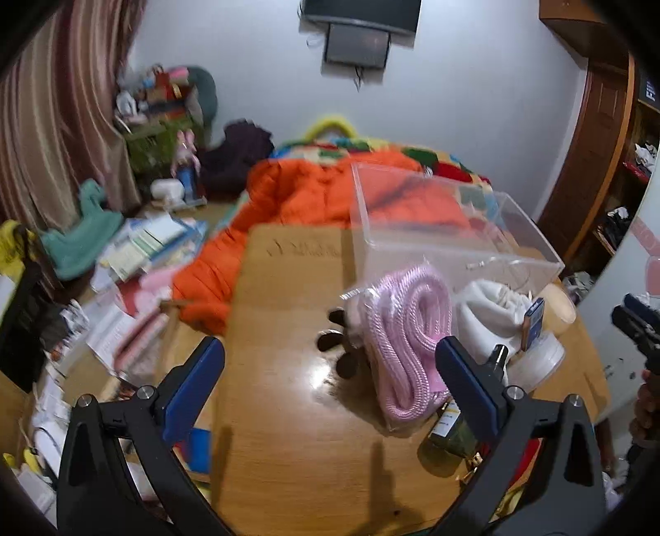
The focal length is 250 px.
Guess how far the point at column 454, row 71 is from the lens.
1.28 m

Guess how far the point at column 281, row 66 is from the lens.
1.27 m

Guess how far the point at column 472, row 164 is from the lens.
1.82 m

